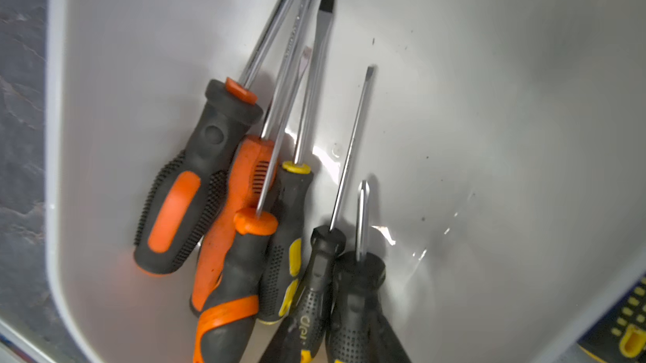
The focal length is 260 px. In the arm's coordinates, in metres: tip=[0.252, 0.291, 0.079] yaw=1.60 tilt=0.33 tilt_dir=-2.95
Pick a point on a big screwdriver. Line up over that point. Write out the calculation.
Big screwdriver: at (312, 301)
Spot straight below the gripper: (335, 282)
Gap right in the image ~ -0.012 m
Gap up in the image ~ -0.011 m
Image right, in the arm's axes = (cos(yaw), sin(yaw)) = (cos(1.60), sin(1.60)) = (-0.029, 1.000)
Image up, in the arm's axes = (-sin(yaw), cos(yaw)) = (-1.000, -0.029)
Move = gap right * image right + gap up * image up = -0.012 * (-0.029, 1.000) + (-0.011) * (-1.000, -0.029) = (0.011, -0.012) m
Goal = tip + move = (0.252, 0.291) + (0.011, -0.012) = (0.263, 0.279) m
Distance to move = sqrt(0.011**2 + (-0.012)**2) = 0.016 m
Lined up to begin with (within 0.02 m)? 0.016 < 0.02, so yes
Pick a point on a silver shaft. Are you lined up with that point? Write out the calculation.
Silver shaft: at (370, 69)
Spot straight below the gripper: (335, 282)
Gap right in the image ~ 0.015 m
Gap up in the image ~ 0.097 m
Image right, in the arm's axes = (cos(yaw), sin(yaw)) = (cos(1.60), sin(1.60)) = (-0.029, 1.000)
Image up, in the arm's axes = (-sin(yaw), cos(yaw)) = (-1.000, -0.029)
Move = gap right * image right + gap up * image up = 0.015 * (-0.029, 1.000) + 0.097 * (-1.000, -0.029) = (-0.097, 0.012) m
Goal = tip + move = (0.252, 0.291) + (-0.097, 0.012) = (0.155, 0.303) m
Distance to move = sqrt((-0.097)**2 + 0.012**2) = 0.098 m
Lined up (within 0.02 m)? 0.098 >= 0.02, so no
